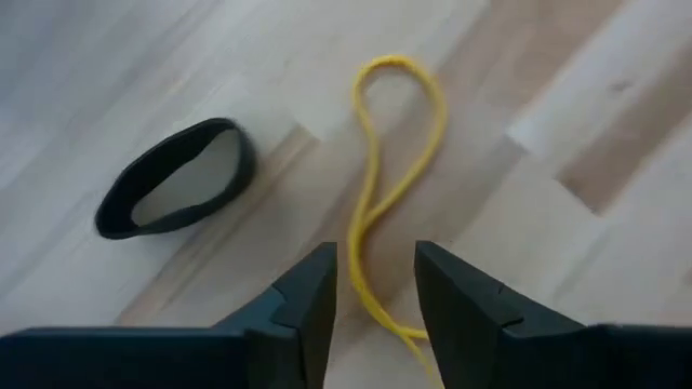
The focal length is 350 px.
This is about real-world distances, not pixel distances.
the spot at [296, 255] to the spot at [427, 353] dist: 5.6 cm.
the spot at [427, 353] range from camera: 11.9 cm.
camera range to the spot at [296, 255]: 12.2 cm.
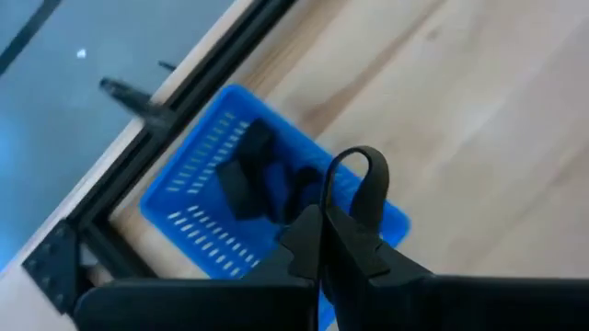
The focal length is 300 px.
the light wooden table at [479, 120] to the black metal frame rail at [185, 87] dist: 23.9 cm.
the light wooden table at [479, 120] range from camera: 23.0 cm.
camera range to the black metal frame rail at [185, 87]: 25.3 cm.
